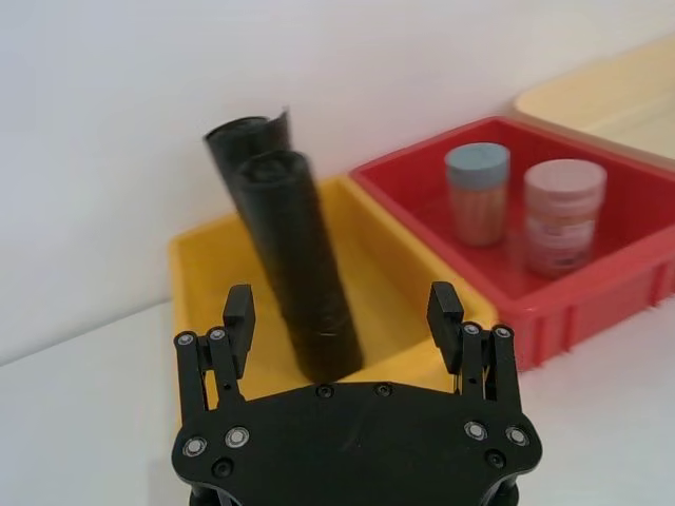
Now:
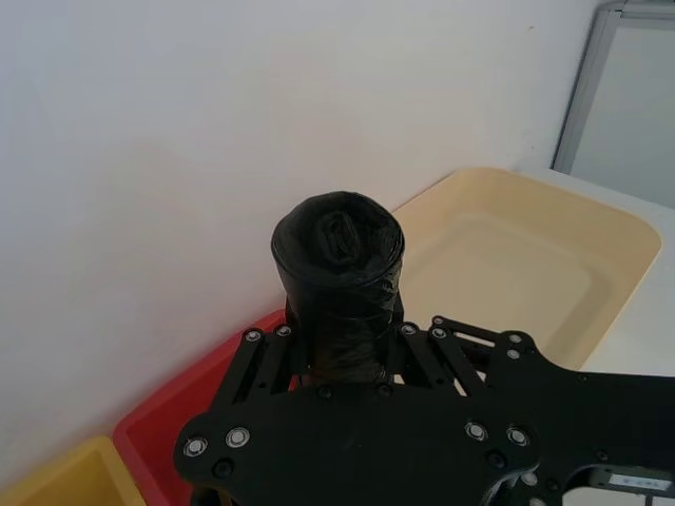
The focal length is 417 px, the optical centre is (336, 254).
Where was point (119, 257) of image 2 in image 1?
[346, 33]
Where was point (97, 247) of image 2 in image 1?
[334, 18]
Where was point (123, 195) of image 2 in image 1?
out of view
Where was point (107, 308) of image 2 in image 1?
[333, 77]
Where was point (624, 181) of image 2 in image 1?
out of view
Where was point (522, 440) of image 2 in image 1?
on the gripper
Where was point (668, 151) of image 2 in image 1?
out of view
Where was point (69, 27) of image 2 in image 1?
out of view
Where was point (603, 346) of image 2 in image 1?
out of view
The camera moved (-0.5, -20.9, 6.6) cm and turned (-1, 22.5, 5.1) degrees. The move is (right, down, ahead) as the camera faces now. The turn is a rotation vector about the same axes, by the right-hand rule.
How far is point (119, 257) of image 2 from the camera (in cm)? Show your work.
In image 1: (346, 33)
Lens distortion: small
Without the rotation = (346, 33) rotated by (1, -22.5, -5.1) degrees = (151, 13)
Parallax in y = 13 - 257 = -244 px
Pixels from centre = 13 - 254 = -241 px
Depth = (focal length · move down - pixels from centre · move ahead) / parallax = (417 · (-20.9) - (-241) · 6.6) / (-244) = (-8715.3 - (-1590.6)) / (-244) = -7124.7 / (-244) = 29.2 cm
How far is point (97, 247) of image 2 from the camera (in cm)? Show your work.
In image 1: (334, 18)
Lens distortion: small
Without the rotation = (334, 18) rotated by (1, -22.5, -5.1) degrees = (135, -6)
Parallax in y = -6 - 247 = -253 px
Pixels from centre = -6 - 254 = -260 px
Depth = (focal length · move down - pixels from centre · move ahead) / parallax = (417 · (-20.9) - (-260) · 6.6) / (-253) = (-8715.3 - (-1716)) / (-253) = -6999.3 / (-253) = 27.7 cm
